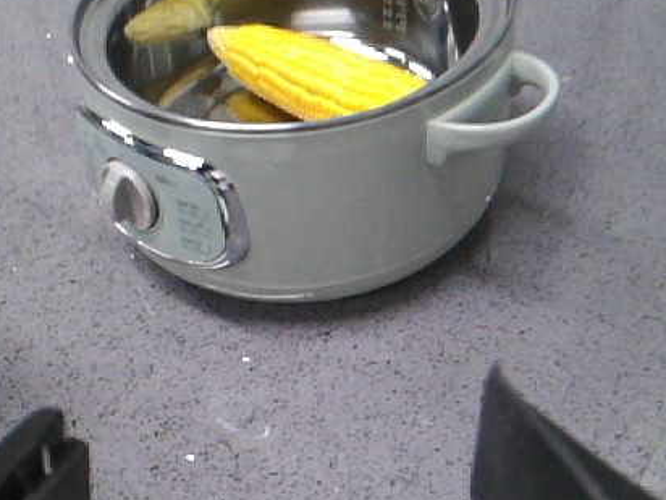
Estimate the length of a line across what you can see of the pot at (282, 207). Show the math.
Real span ~ 22.0 cm
Edges: (89, 156), (513, 47)
Apparent span = sqrt((513 - 89)**2 + (156 - 47)**2) = 438 px
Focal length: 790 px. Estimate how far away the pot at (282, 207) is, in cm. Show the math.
Depth = focal length * real span / apparent span = 790 * 22.0 / 438 = 39.7 cm
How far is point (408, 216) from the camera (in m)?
0.396
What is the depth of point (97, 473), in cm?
39.2
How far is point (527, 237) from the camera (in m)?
0.473
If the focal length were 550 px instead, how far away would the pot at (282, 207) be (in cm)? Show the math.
Depth = focal length * real span / apparent span = 550 * 22.0 / 438 = 27.6 cm
